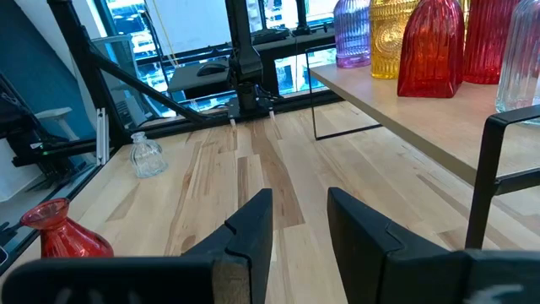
tcp to the yellow vase near (385, 24) along the approach axis, how far
0.276 m
tcp to the red vase near (432, 49) along the approach axis, how far
0.172 m
Which side of the fingers is the yellow vase near (385, 24) on, and how far over?
right 0.124 m
Which side would I find the red vase near (432, 49) on relative to my fingers, left or right?
right
How far is the red vase near (432, 49) displaced vertically from the end effector's aim, in the end effector frame?
up 0.057 m
What's the vertical misalignment between the gripper heading and the yellow vase near (385, 24), seen in the wrist cam?
up 0.086 m
